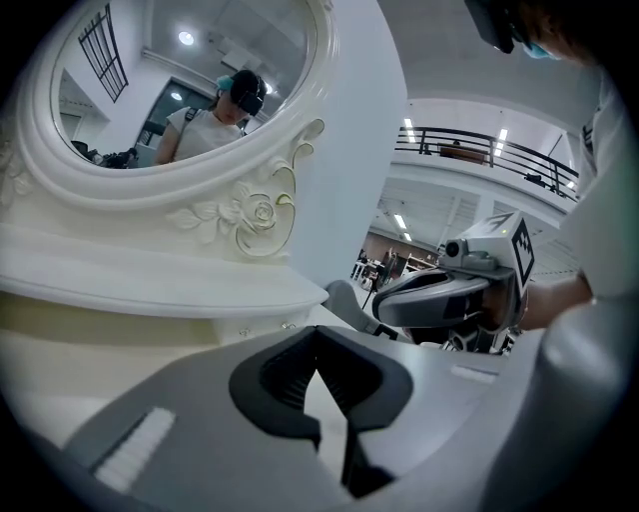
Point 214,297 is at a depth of 13.8 centimetres.
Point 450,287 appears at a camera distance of 9.9 centimetres.
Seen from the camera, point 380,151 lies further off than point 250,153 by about 37.9 centimetres.
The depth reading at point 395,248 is 463.2 centimetres.
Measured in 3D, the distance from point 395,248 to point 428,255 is 107.5 centimetres.
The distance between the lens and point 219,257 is 22.9 centimetres.
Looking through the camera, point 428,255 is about 408.7 centimetres away.
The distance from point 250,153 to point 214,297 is 20.2 centimetres.
